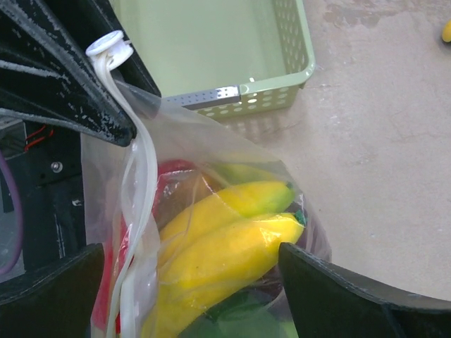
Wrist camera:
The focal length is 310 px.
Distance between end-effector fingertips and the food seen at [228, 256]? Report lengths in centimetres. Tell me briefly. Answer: Approximately 1.9 cm.
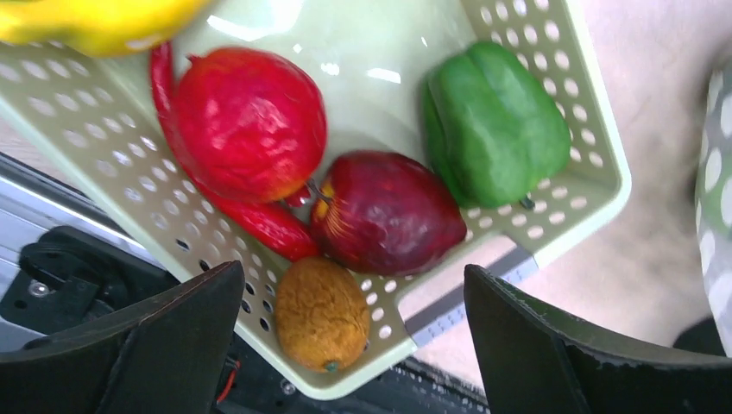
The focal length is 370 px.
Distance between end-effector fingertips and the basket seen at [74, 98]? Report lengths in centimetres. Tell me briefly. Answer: Approximately 14.3 cm.
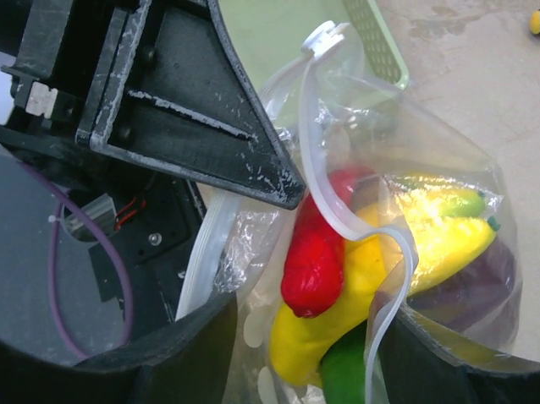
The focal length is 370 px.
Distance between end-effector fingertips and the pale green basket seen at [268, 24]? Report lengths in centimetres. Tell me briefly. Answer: Approximately 40.6 cm.
